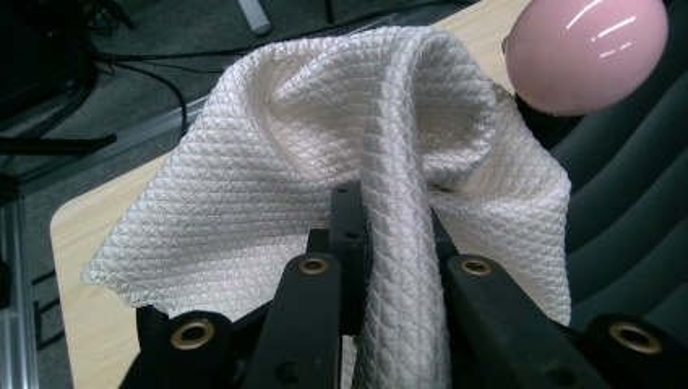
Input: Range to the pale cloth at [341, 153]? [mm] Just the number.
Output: 142
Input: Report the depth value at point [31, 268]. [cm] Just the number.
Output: 104
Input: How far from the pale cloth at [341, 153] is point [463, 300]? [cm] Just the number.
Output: 9
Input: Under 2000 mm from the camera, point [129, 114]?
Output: yes
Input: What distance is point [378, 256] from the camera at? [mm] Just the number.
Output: 80
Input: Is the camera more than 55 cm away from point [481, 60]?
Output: no
